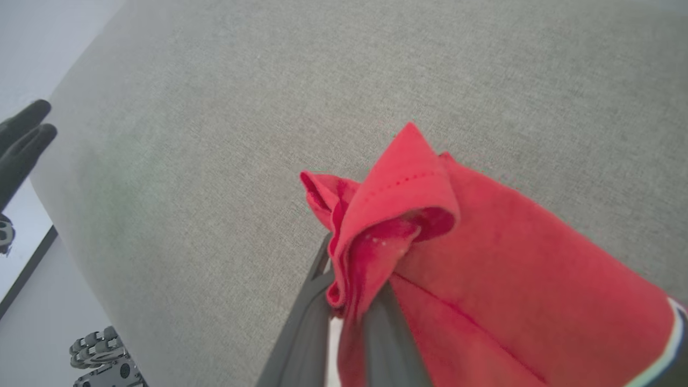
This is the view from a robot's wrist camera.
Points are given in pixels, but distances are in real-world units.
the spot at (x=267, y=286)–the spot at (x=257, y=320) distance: 2 centimeters
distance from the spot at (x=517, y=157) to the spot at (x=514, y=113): 3 centimeters
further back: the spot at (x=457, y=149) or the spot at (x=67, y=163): The spot at (x=67, y=163)
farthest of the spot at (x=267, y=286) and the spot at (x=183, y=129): The spot at (x=183, y=129)
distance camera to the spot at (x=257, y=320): 18 centimeters
